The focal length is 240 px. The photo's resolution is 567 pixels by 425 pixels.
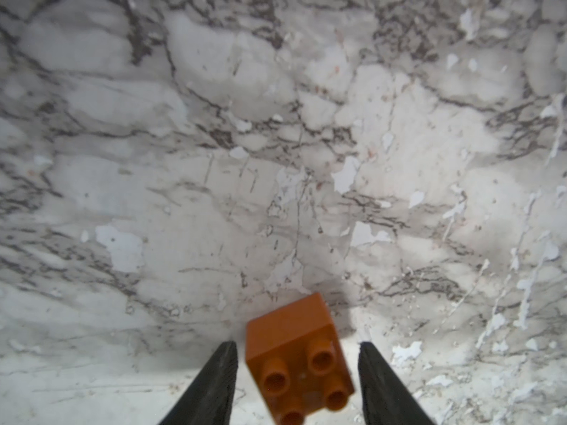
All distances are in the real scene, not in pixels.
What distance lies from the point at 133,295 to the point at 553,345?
20.6 cm

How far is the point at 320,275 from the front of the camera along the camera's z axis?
0.311 feet

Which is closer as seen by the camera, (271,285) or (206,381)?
(206,381)

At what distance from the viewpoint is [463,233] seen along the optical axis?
99 mm

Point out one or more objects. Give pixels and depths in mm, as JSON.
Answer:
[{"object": "orange brick", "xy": [298, 363], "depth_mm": 79}]

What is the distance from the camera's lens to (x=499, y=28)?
0.271ft

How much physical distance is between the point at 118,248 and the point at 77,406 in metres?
0.064

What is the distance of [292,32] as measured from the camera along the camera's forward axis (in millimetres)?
76

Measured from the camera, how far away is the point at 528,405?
128 millimetres

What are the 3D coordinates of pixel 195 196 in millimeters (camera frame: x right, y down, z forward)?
(-30, -5, 83)

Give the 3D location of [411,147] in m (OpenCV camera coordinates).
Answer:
(0.049, -0.023, 0.088)

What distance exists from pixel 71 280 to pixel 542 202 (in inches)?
7.45

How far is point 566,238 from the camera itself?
0.106 meters

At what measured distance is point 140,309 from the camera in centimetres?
8.9

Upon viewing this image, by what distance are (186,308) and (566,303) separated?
7.25 inches

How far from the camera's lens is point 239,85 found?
77 mm
